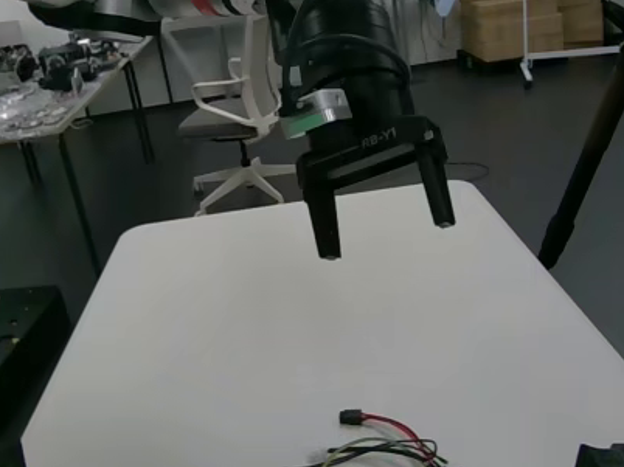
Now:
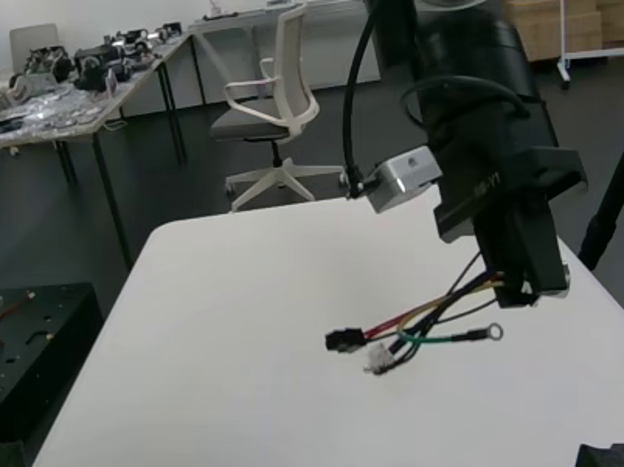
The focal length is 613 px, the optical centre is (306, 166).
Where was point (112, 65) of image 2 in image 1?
[78, 65]
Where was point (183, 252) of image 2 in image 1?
[153, 254]
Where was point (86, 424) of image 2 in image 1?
[57, 428]
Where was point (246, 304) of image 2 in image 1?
[216, 306]
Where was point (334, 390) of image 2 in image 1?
[303, 388]
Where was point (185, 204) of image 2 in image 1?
[153, 204]
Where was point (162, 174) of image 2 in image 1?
[129, 174]
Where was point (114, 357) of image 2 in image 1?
[84, 361]
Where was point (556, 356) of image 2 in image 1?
[515, 351]
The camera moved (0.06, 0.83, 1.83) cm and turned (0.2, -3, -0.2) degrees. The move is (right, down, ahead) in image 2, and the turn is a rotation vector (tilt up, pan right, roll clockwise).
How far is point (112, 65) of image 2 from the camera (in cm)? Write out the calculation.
In image 1: (78, 65)
Lens distortion: small
With the camera's turn undone = (78, 65) rotated by (-0.2, 3, 0.2) degrees = (114, 68)
Shift in y = 68 - 65 = 3 px, too small to triangulate
Depth by eye ≈ 322.1 cm
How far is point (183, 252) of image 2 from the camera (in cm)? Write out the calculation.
In image 1: (153, 254)
Lens distortion: small
With the camera's turn undone = (153, 254) rotated by (-0.2, 3, 0.2) degrees = (186, 255)
Shift in x = 186 - 183 = 3 px, too small to triangulate
Depth by eye ≈ 114.2 cm
